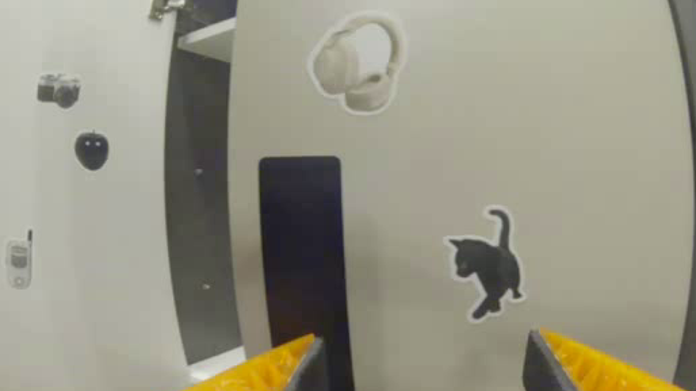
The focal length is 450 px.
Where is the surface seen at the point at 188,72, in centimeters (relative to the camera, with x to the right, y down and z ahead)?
(-19.5, -16.1, 47.2)

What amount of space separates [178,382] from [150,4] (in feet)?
1.59

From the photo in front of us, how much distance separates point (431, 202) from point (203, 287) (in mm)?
354

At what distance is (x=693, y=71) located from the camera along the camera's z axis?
0.640ft

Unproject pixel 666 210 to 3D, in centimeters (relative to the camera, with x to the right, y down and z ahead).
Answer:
(19.3, 1.4, 21.1)

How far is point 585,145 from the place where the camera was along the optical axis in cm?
22.5

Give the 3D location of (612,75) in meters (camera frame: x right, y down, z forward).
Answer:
(0.160, -0.083, 0.217)

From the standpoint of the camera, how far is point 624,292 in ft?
0.73

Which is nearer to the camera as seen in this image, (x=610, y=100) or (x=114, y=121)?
(x=610, y=100)

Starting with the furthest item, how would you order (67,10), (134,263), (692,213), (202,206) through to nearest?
(202,206) > (134,263) > (67,10) > (692,213)

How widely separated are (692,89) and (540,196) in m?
0.13

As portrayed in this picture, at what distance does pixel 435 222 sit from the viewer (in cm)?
24.7

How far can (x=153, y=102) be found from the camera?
0.43 metres

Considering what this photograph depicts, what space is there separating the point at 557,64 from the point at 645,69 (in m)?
0.06

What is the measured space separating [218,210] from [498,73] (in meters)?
0.39

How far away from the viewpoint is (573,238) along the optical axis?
23.0cm

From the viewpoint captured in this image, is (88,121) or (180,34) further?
(180,34)

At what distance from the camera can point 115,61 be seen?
37.9 cm

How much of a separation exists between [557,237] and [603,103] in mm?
98

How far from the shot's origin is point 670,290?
211mm

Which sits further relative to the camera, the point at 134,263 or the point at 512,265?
the point at 134,263

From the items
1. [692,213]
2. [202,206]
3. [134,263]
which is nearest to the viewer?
[692,213]

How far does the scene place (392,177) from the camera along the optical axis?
0.820ft
